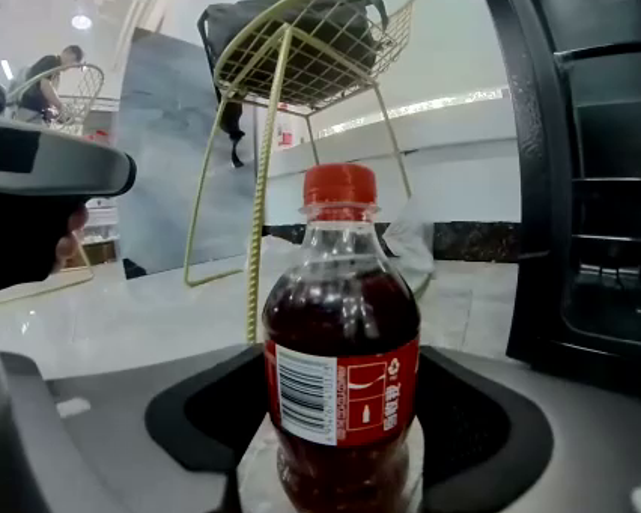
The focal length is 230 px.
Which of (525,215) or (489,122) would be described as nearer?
(525,215)

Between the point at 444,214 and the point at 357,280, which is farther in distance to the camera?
the point at 444,214

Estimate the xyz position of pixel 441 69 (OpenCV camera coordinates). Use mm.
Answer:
(412, -651, 575)

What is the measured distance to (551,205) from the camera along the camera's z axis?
0.099 metres

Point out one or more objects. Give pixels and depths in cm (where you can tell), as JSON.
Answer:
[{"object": "soda bottle", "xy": [339, 310], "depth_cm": 8.1}, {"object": "gold wire stand", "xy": [321, 38]}]

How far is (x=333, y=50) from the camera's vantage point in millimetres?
312

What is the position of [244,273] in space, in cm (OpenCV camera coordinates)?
(-20.7, 4.6, 61.3)

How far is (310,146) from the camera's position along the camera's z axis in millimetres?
752

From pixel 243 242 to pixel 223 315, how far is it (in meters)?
0.573

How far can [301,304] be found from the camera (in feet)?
0.280

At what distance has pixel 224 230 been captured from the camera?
82.6 cm

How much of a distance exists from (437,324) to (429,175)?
0.423 metres

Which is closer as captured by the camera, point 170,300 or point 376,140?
point 170,300

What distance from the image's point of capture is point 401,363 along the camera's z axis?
8.2 cm

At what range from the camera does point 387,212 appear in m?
0.629

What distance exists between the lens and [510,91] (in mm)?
101

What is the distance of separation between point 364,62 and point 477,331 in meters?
0.516

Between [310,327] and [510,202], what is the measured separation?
0.574 m
